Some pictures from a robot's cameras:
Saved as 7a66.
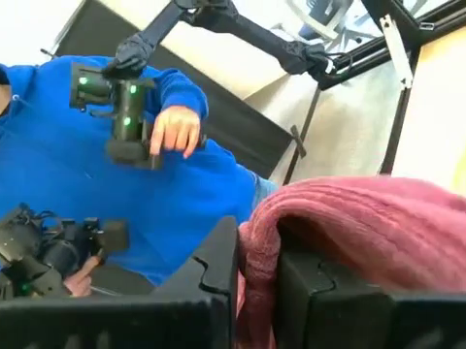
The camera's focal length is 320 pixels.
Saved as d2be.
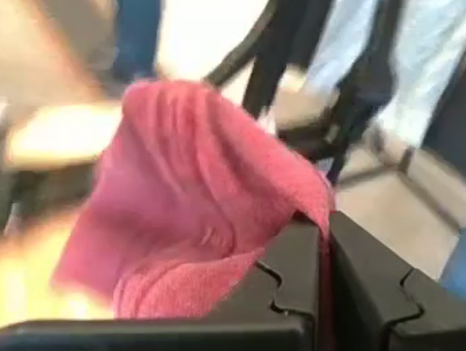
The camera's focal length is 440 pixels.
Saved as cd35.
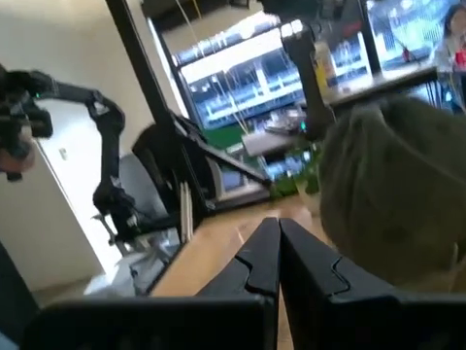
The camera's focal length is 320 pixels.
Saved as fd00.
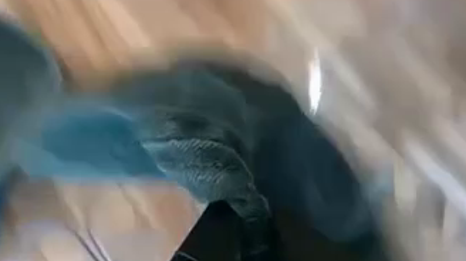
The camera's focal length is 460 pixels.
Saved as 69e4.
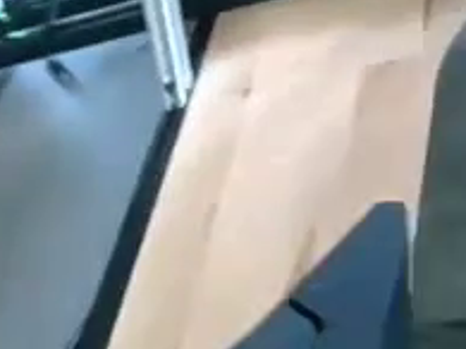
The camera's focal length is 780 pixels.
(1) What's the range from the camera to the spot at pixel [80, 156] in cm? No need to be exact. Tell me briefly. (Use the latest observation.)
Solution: Around 241 centimetres.
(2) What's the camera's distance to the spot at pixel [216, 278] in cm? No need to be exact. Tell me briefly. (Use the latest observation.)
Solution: 49 centimetres, roughly.
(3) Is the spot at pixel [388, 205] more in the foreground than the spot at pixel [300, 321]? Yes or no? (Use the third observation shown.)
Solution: No
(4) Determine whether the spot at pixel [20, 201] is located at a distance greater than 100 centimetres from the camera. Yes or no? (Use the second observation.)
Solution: No
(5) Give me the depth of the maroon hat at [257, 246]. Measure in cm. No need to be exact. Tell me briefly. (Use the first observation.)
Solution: Somewhere near 8 centimetres.
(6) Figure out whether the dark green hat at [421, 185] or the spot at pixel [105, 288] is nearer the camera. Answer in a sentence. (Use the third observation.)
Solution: The dark green hat at [421, 185] is closer.
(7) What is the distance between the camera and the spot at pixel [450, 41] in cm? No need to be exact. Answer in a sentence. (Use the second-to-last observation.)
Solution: I'd estimate 30 centimetres.
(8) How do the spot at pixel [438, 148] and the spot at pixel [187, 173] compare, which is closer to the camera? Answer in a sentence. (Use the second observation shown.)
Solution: That would be the spot at pixel [187, 173].
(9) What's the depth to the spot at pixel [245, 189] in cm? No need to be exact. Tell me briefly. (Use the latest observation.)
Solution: Looks like 52 centimetres.
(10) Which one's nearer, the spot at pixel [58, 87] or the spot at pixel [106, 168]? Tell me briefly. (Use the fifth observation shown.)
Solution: The spot at pixel [106, 168].
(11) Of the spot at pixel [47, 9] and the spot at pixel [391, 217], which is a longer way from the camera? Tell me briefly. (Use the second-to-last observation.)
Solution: The spot at pixel [47, 9], by depth.
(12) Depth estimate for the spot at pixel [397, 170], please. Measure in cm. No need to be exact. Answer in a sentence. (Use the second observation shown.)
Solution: It's 248 centimetres away.
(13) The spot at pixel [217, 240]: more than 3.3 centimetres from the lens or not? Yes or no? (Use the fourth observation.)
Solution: Yes
